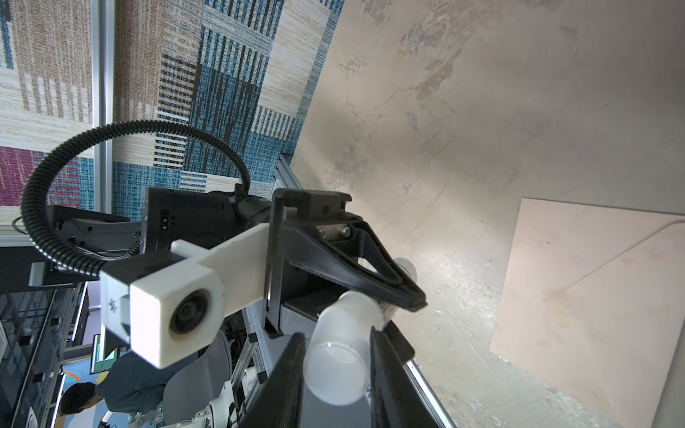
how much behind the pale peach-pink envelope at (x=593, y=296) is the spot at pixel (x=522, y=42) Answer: Looks like 0.051 m.
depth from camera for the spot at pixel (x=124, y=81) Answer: Depth: 0.483 m.
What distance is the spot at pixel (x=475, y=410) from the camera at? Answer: Depth: 0.278 m.
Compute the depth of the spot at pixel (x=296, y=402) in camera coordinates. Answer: Roughly 0.074 m from the viewpoint.
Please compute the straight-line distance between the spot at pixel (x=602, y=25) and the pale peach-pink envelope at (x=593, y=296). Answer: roughly 0.224 m
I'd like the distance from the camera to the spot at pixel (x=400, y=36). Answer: It's about 0.394 m away.
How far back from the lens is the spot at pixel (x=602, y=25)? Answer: I'd say 0.213 m.
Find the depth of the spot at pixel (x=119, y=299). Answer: That's 0.101 m.
